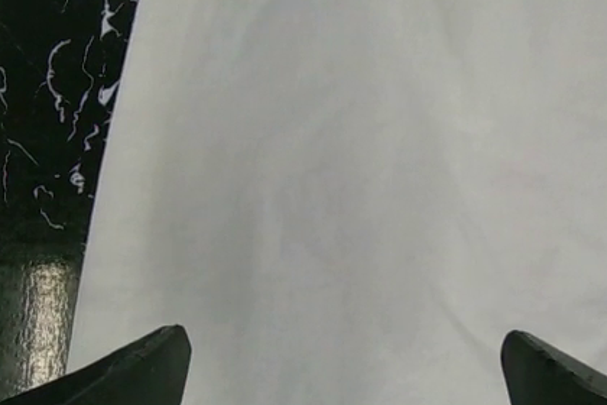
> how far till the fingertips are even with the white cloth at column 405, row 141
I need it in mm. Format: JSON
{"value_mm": 190}
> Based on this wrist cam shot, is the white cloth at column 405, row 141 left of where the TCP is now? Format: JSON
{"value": false}
